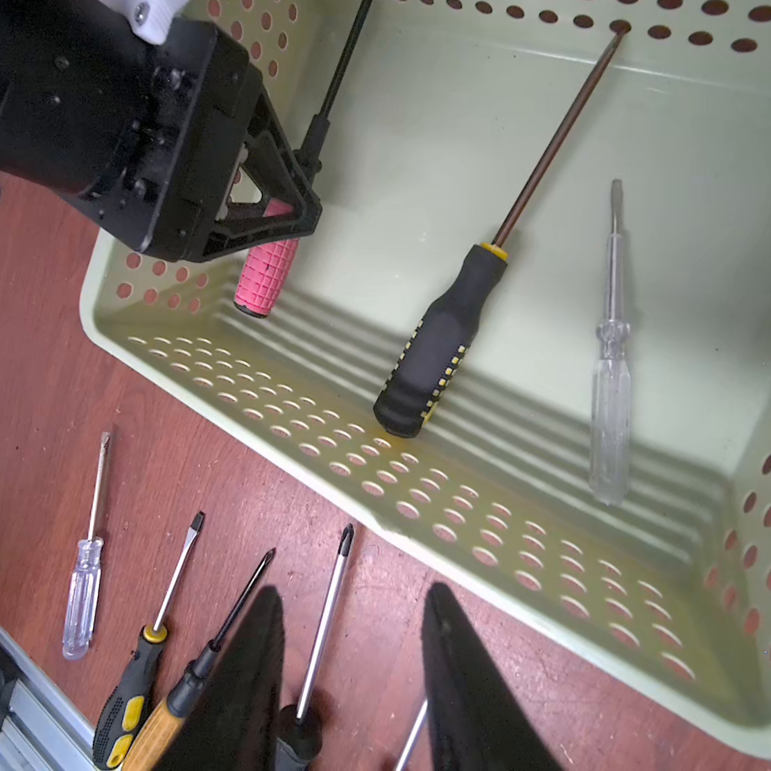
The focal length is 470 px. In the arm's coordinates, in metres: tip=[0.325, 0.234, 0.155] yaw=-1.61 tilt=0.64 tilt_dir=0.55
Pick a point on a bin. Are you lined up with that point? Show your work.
Bin: pixel (433, 509)
Going straight down, the gripper lands at: (455, 504)
Gap right in the picture ≈ -0.007 m
Gap up in the picture ≈ -0.001 m
Picture right, in the arm's axes = (cos(yaw), sin(yaw)) = (cos(-1.61), sin(-1.61)) = (-0.039, -0.999)
Picture up, in the arm's axes = (-sin(yaw), cos(yaw)) = (0.999, -0.039)
Move = gap right · picture right + gap up · picture up = -0.007 · (-0.039, -0.999) + (-0.001) · (0.999, -0.039) = (-0.001, 0.007) m
Goal = tip + move = (0.325, 0.234) + (-0.001, 0.007) = (0.324, 0.241) m
Length of the move = √((-0.001)² + 0.007²) = 0.007 m
Lined up (within 0.02 m)? 0.007 < 0.02, so yes
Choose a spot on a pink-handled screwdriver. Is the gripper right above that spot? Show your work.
Pink-handled screwdriver: pixel (267, 274)
Going straight down, the gripper lands at: (455, 504)
Gap right in the picture ≈ -0.102 m
Gap up in the picture ≈ 0.095 m
Picture right, in the arm's axes = (cos(yaw), sin(yaw)) = (cos(-1.61), sin(-1.61)) = (-0.039, -0.999)
Picture up, in the arm's axes = (-sin(yaw), cos(yaw)) = (0.999, -0.039)
Move = gap right · picture right + gap up · picture up = -0.102 · (-0.039, -0.999) + 0.095 · (0.999, -0.039) = (0.099, 0.098) m
Goal = tip + move = (0.325, 0.234) + (0.099, 0.098) = (0.424, 0.332) m
Length of the move = √(0.099² + 0.098²) = 0.139 m
Lined up (within 0.02 m)? 0.139 ≥ 0.02, so no
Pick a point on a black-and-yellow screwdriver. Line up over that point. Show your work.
Black-and-yellow screwdriver: pixel (433, 349)
Going straight down, the gripper lands at: (455, 504)
Gap right in the picture ≈ -0.014 m
Gap up in the picture ≈ 0.058 m
Picture right, in the arm's axes = (cos(yaw), sin(yaw)) = (cos(-1.61), sin(-1.61)) = (-0.039, -0.999)
Picture up, in the arm's axes = (-sin(yaw), cos(yaw)) = (0.999, -0.039)
Move = gap right · picture right + gap up · picture up = -0.014 · (-0.039, -0.999) + 0.058 · (0.999, -0.039) = (0.058, 0.012) m
Goal = tip + move = (0.325, 0.234) + (0.058, 0.012) = (0.383, 0.246) m
Length of the move = √(0.058² + 0.012²) = 0.059 m
Lined up already (within 0.02 m)? 0.059 ≥ 0.02, so no
